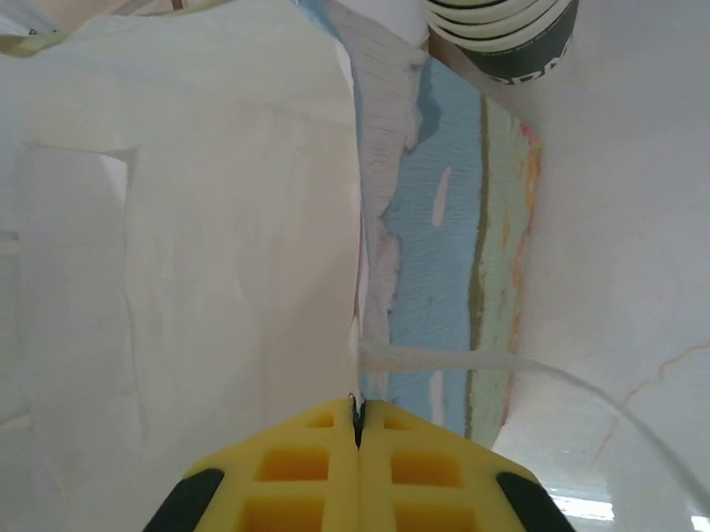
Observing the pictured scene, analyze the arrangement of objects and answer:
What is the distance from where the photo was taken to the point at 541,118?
31.1 centimetres

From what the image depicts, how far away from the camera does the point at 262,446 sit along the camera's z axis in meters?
0.071

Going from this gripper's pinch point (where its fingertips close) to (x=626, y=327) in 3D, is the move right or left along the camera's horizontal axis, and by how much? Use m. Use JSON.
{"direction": "right", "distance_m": 0.183}

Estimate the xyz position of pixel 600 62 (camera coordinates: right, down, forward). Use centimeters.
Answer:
(16.8, -13.8, 29.3)

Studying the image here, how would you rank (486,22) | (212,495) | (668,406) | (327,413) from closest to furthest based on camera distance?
1. (212,495)
2. (327,413)
3. (486,22)
4. (668,406)

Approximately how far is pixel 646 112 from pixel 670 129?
0.060 feet

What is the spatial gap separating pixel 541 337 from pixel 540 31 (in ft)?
0.659

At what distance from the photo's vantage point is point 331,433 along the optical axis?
75 millimetres

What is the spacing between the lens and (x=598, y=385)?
30.1 cm

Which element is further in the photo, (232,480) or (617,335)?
(617,335)

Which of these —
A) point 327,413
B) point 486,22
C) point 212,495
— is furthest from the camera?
point 486,22

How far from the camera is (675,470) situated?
28.3 cm

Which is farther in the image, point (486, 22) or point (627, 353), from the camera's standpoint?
point (627, 353)

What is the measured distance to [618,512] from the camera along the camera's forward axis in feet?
0.980

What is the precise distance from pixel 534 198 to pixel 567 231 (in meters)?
0.032

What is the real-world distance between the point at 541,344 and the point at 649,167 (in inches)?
5.43

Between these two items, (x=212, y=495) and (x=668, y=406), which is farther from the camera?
(x=668, y=406)

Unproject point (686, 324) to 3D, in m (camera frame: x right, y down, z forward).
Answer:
(0.214, 0.037, 0.277)

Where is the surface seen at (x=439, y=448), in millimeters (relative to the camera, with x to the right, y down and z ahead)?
(14, 30, 71)

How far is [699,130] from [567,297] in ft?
0.429

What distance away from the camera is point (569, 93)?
302mm

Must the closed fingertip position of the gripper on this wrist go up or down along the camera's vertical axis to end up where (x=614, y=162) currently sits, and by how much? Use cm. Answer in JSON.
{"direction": "up", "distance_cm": 10.4}

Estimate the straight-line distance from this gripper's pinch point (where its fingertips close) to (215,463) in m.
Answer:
0.036

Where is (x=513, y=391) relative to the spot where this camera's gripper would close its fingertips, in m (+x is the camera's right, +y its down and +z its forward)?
(0.119, 0.061, 0.232)

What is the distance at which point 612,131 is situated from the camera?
0.291 m

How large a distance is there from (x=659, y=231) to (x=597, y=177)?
0.052 meters

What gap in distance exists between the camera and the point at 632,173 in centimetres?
28.7
